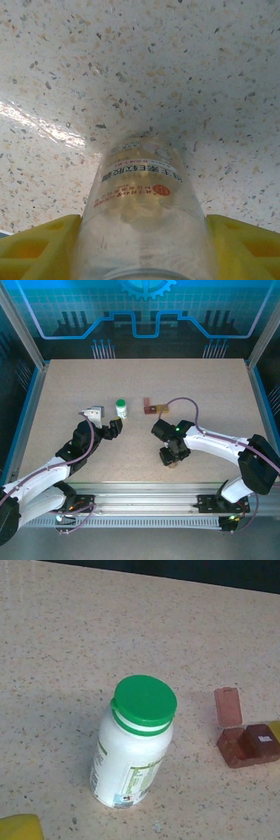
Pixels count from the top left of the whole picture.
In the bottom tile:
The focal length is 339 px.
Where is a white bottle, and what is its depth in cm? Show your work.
Pixel: (136, 755)
Edge pixels: (100, 728), (163, 756)
Apparent size = √((163 - 100)² + (756 - 728)²) = 69 px
Physical size ≈ 4.6 cm
Distance from the camera = focal length × physical size / apparent size = 339 × 4.6 / 69 = 22.6 cm
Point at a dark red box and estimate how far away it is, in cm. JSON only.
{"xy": [249, 746], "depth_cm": 32.7}
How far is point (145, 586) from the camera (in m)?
0.527
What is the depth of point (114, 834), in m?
0.255
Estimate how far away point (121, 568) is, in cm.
53.4
